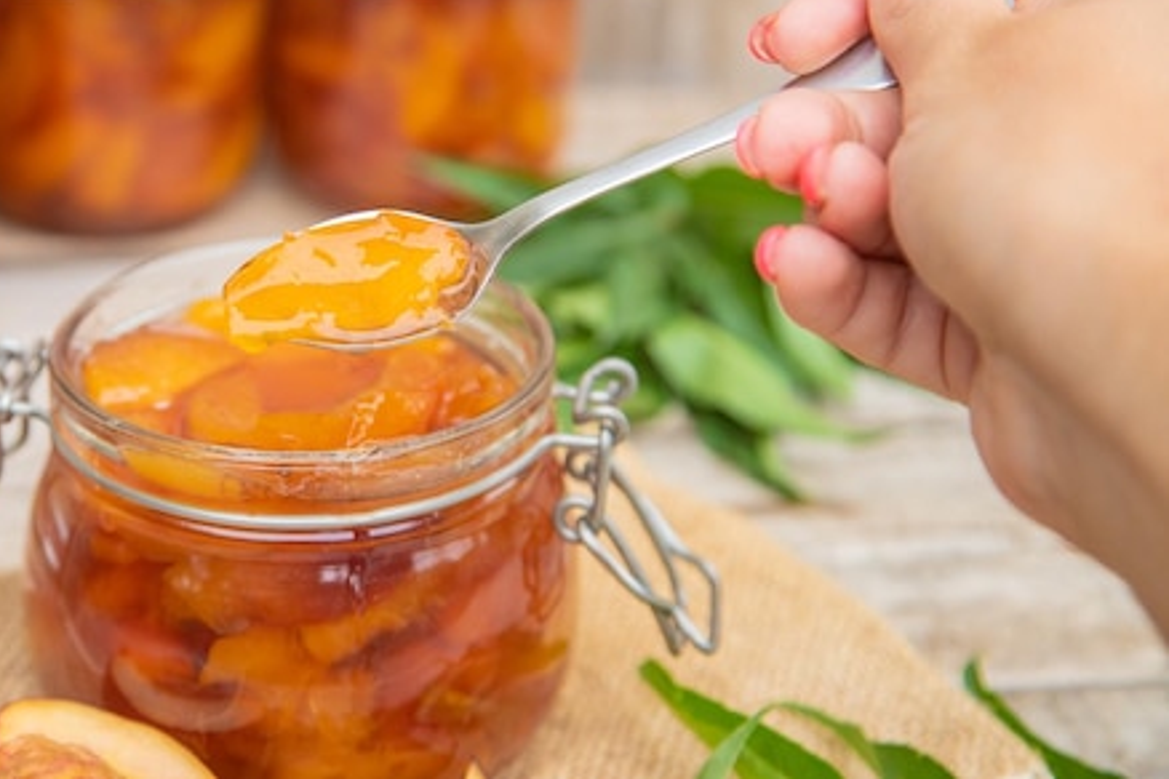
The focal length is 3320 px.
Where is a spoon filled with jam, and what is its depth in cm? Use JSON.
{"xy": [449, 257], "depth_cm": 56.7}
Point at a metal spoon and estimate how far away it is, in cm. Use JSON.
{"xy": [615, 177], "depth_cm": 55.0}
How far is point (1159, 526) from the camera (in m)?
0.480
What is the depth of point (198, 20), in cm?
80.9
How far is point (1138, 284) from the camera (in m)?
0.476
